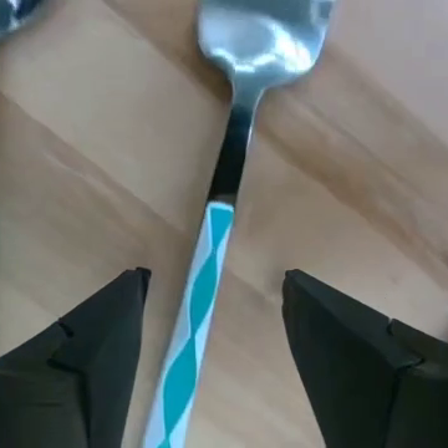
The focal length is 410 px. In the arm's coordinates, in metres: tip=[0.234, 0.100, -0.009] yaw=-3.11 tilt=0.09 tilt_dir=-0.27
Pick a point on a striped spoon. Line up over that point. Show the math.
Striped spoon: at (217, 237)
Where the gripper would land: (224, 291)
Offset right in the image ≈ -0.002 m
Offset up in the image ≈ 0.016 m
Image right, in the arm's axes = (cos(yaw), sin(yaw)) = (cos(-3.11), sin(-3.11)) = (-1.000, -0.032)
Image up, in the arm's axes = (-sin(yaw), cos(yaw)) = (0.032, -1.000)
Move = offset right × image right + offset up × image up = -0.002 × (-1.000, -0.032) + 0.016 × (0.032, -1.000) = (0.003, -0.016) m
New position = tip + move = (0.234, 0.100) + (0.003, -0.016) = (0.237, 0.084) m
Length of the move = √(0.003² + (-0.016)²) = 0.016 m
Already lined up (within 0.02 m)? 0.016 < 0.02, so yes
